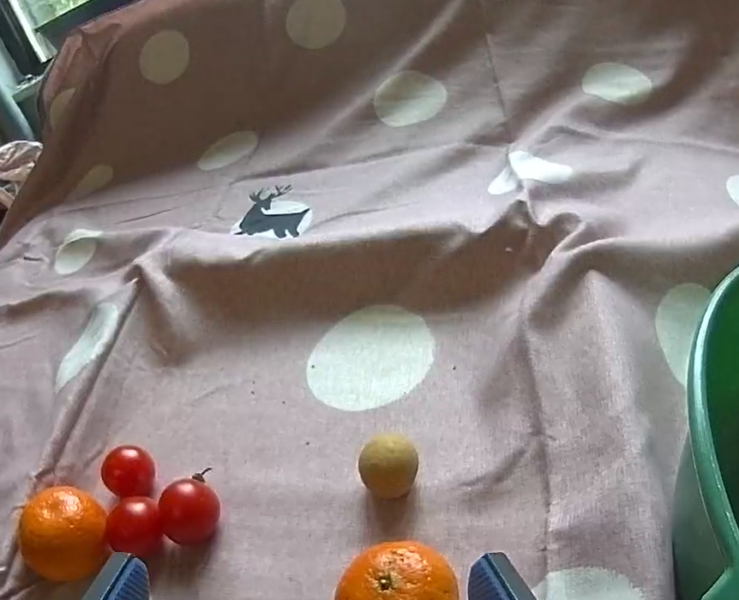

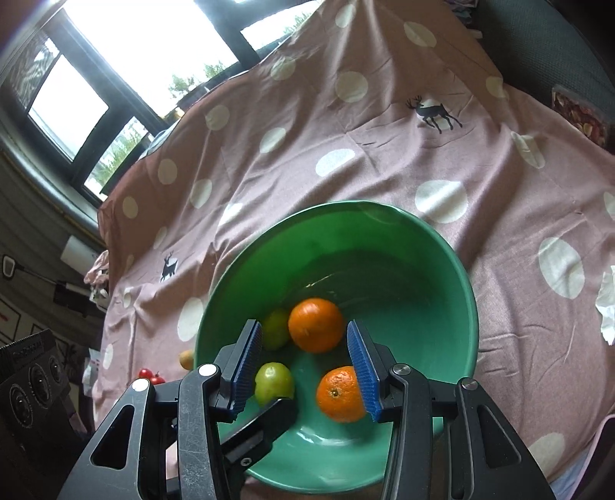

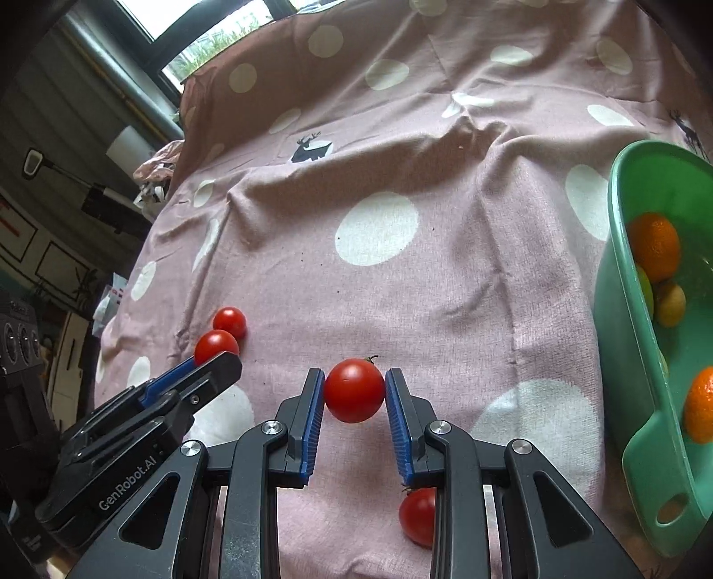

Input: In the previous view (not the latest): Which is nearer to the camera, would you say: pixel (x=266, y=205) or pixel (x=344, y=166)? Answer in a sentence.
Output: The closer one is pixel (x=344, y=166).
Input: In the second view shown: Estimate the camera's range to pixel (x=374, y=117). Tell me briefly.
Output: Depth: 355 mm.
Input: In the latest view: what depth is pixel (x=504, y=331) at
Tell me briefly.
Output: Approximately 127 mm.
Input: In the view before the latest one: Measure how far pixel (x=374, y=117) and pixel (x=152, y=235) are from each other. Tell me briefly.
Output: Looks like 648 mm.
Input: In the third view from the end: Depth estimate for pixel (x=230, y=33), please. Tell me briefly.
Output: Depth: 553 mm.
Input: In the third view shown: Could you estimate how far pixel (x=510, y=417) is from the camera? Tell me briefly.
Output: Depth: 105 mm.
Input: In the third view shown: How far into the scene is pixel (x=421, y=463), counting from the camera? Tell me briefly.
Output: Somewhere near 69 mm.
